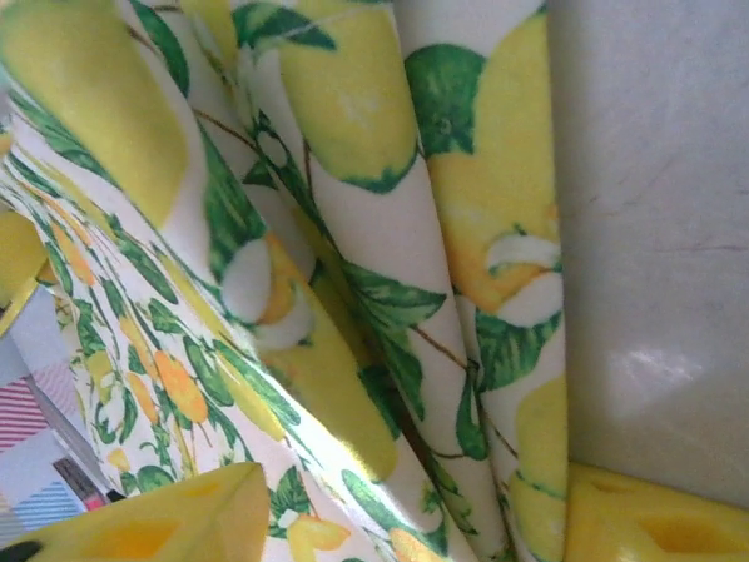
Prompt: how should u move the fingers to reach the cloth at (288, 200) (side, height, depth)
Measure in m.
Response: 0.015 m left, 0.056 m up and 0.004 m back to reach the cloth at (288, 200).

